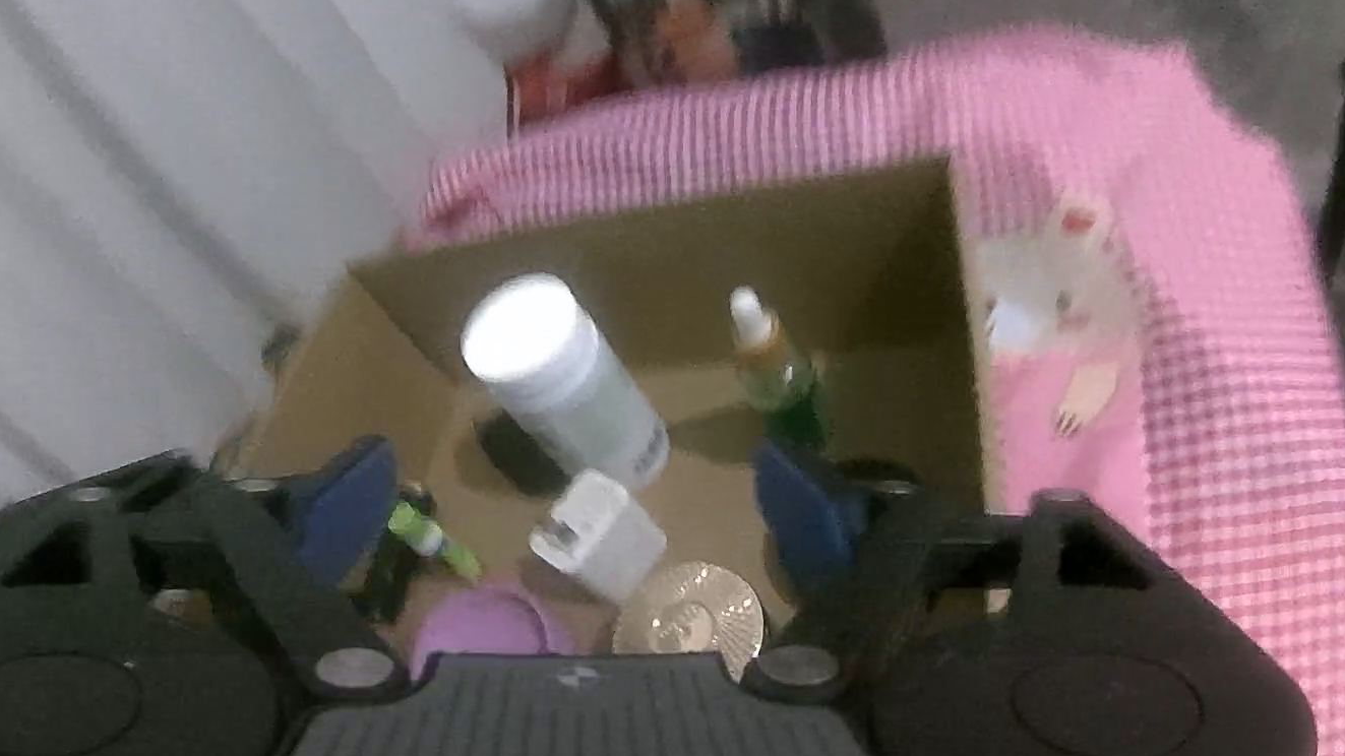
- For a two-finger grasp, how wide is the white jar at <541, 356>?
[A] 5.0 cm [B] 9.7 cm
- A
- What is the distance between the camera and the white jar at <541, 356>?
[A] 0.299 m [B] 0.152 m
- A
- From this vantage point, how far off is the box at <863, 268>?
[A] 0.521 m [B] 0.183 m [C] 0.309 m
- C
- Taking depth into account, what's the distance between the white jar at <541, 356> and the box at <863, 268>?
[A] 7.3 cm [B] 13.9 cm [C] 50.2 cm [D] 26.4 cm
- B
